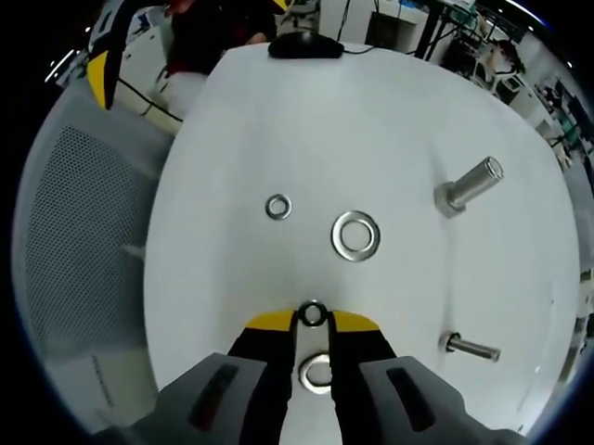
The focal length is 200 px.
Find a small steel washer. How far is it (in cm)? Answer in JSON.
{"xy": [277, 198], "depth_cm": 14.3}
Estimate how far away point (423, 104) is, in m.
0.178
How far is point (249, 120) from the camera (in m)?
0.166
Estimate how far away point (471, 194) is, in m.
0.106
